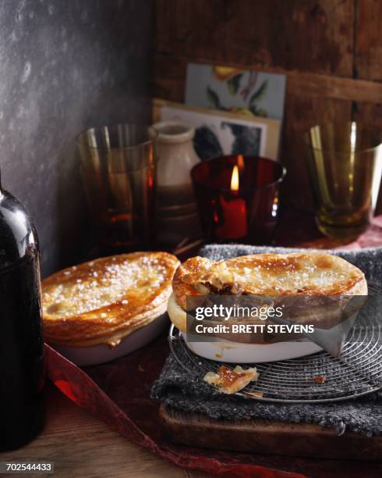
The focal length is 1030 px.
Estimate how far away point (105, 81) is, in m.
1.109
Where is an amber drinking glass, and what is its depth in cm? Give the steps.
Location: (121, 183)
Edge pixels: (114, 126), (127, 249)
Apparent size = sqrt((127 - 114)^2 + (249 - 126)^2) = 124 px
Physical size: about 12.9 cm
Distance from the camera = focal length * physical size / apparent size = 1030 * 12.9 / 124 = 107.2 cm
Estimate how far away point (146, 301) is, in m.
0.931
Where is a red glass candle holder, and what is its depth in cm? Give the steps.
Location: (238, 197)
Edge pixels: (213, 158), (266, 243)
Apparent size = sqrt((266 - 213)^2 + (243 - 158)^2) = 100 px
Physical size: about 10.3 cm
Distance from the camera = focal length * physical size / apparent size = 1030 * 10.3 / 100 = 106.1 cm
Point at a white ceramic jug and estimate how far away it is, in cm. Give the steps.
Location: (175, 183)
Edge pixels: (174, 121), (177, 244)
Apparent size = sqrt((177 - 174)^2 + (244 - 121)^2) = 123 px
Physical size: about 13.8 cm
Distance from the camera = focal length * physical size / apparent size = 1030 * 13.8 / 123 = 115.6 cm
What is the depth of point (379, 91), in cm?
110.6
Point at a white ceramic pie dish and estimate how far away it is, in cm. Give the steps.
Location: (271, 350)
Edge pixels: (190, 350), (344, 337)
Apparent size = sqrt((344 - 190)^2 + (350 - 337)^2) = 155 px
Physical size: about 13.0 cm
Distance from the camera = focal length * physical size / apparent size = 1030 * 13.0 / 155 = 86.4 cm
